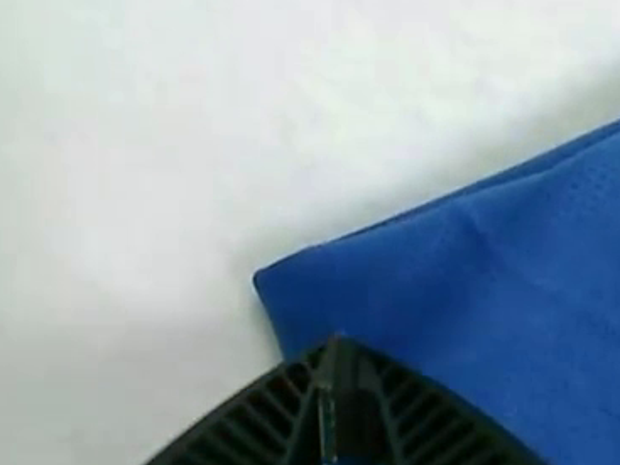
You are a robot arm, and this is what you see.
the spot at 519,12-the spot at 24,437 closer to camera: spot at 519,12
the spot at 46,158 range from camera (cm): 16.3
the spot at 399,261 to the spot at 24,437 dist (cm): 8.9
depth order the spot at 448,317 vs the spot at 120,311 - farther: spot at 120,311
